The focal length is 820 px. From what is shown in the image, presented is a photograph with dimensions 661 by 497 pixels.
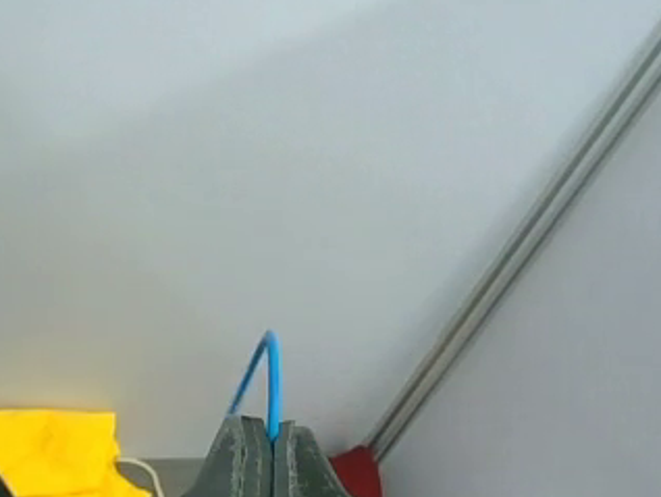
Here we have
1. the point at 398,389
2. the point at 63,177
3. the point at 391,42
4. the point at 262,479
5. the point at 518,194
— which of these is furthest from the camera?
the point at 398,389

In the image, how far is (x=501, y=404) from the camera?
1.00 meters

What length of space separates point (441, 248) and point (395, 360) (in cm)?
18.2

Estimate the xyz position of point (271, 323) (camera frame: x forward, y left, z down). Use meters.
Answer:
(0.908, 0.067, 0.084)

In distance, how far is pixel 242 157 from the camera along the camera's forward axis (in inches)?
29.71

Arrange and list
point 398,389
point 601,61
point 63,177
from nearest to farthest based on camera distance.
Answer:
point 63,177, point 601,61, point 398,389

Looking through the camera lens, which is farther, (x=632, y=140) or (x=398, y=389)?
(x=398, y=389)

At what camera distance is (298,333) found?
3.076 ft

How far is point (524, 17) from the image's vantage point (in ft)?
2.64

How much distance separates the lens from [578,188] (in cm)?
96.6

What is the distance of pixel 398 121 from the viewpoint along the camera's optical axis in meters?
0.81

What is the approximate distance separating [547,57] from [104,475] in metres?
0.62

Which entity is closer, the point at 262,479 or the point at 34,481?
the point at 262,479

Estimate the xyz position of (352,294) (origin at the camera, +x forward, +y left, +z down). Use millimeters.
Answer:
(939, -24, 54)

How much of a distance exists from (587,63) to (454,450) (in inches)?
19.26

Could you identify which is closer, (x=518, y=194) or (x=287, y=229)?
(x=287, y=229)

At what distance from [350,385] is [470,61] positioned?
1.447ft

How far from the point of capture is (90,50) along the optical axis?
2.073ft

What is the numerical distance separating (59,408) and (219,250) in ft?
0.81

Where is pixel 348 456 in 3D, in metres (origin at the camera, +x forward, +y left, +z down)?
(1.089, -0.024, 0.282)

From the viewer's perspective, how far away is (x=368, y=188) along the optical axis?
0.85m

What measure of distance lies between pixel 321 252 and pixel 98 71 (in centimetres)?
32.1

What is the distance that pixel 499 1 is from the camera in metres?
0.78
